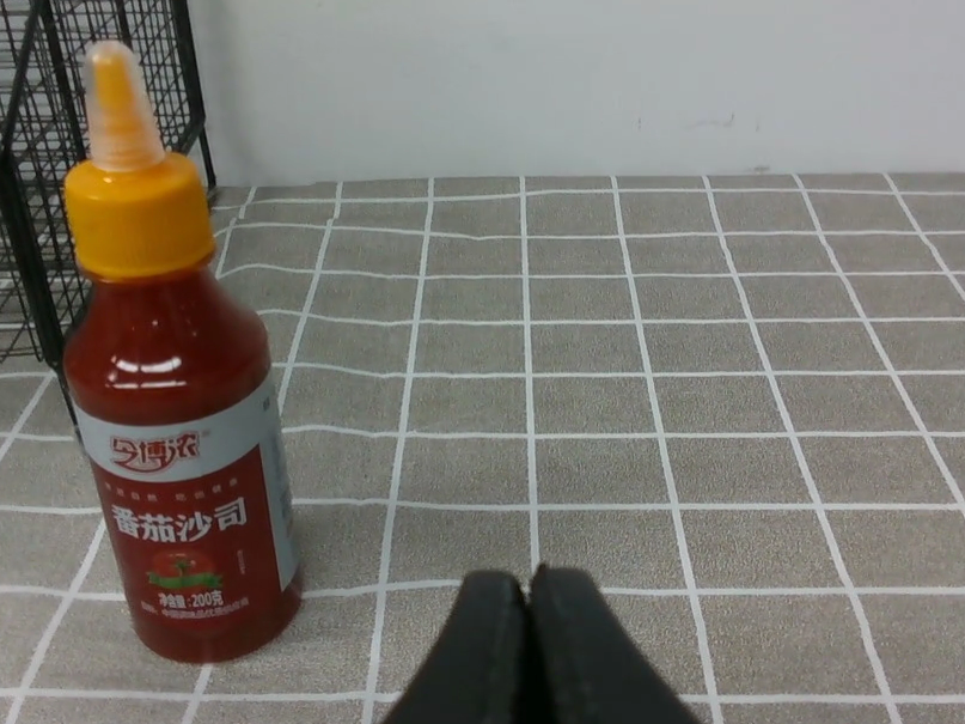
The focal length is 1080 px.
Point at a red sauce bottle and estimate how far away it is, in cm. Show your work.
Position in the image: (168, 359)
Edge pixels: (66, 375), (263, 326)
Size in pixels = sqrt((263 - 66)^2 + (375 - 326)^2) = 203 px
Real size: about 5.1 cm
Depth = focal length * real size / size in pixels = 1080 * 5.1 / 203 = 27.1 cm
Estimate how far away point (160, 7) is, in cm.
52.1
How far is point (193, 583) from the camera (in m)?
0.307
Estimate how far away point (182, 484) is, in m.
0.286
